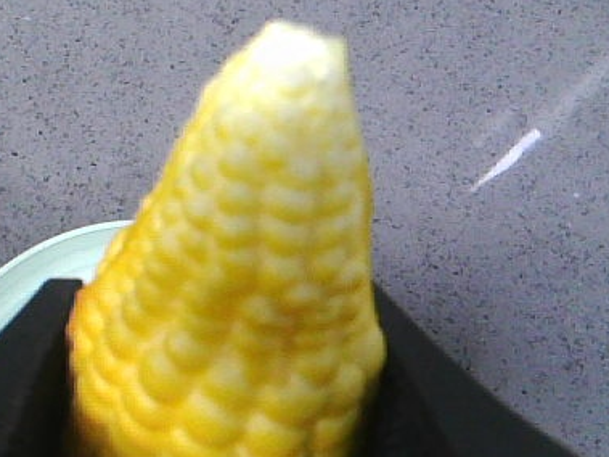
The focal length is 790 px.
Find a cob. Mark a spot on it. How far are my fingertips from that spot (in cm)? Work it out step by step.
Where the fingertips would meet: pixel (211, 338), depth ≈ 12.0 cm
Cob: pixel (225, 337), depth ≈ 8.5 cm
Forward = object depth - fingertip depth = 8.5 - 12.0 = -3.5 cm
Right of the fingertips ≈ 0.2 cm
Down from the fingertips ≈ -0.9 cm
Total distance = √(forward² + right² + down²) = √((-3.5)² + 0.2² + (-0.9)²) = 3.6 cm
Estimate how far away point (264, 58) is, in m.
0.083
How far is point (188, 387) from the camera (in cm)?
8.7
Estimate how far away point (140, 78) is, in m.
0.442
